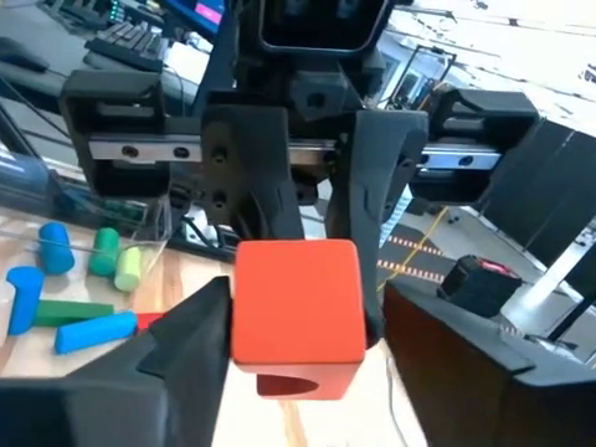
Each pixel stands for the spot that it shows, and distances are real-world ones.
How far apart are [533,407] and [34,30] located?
1.240 metres

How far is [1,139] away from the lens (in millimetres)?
459

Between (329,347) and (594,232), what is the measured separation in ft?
14.563

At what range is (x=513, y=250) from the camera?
452.7cm

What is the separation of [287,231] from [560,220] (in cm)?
464.5

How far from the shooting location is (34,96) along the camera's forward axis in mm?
726

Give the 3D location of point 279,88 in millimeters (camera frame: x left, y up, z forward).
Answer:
(7, 54, 161)

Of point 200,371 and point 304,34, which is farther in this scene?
point 304,34

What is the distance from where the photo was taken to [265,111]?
0.141 m

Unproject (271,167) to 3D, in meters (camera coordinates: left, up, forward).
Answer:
(0.009, 0.019, 0.137)

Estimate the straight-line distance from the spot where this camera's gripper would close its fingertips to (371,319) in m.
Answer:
0.019

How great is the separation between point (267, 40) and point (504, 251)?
5.061 meters

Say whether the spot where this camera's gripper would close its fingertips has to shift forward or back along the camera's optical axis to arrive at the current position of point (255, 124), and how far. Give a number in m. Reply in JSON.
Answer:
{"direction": "forward", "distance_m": 0.030}

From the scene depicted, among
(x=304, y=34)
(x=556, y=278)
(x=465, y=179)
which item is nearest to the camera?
(x=304, y=34)

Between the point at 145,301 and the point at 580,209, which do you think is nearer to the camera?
the point at 145,301

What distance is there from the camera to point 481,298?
294.9cm

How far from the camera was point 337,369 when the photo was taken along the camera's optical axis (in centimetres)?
9.3

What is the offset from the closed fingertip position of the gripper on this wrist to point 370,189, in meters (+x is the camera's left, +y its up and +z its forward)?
(-0.021, 0.031, 0.031)

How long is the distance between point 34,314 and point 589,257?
4.353 metres

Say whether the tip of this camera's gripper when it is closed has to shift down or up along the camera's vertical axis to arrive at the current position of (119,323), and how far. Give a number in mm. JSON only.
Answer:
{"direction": "down", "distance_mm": 83}

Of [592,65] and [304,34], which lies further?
[592,65]

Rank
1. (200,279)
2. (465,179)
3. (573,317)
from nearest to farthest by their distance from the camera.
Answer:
(465,179) → (200,279) → (573,317)

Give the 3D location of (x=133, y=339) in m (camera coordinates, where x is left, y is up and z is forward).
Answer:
(0.029, -0.020, 0.069)

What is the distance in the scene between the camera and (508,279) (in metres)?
2.932

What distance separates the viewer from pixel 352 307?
93mm

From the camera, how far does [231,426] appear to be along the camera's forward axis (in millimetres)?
385

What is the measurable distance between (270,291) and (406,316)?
0.033 metres
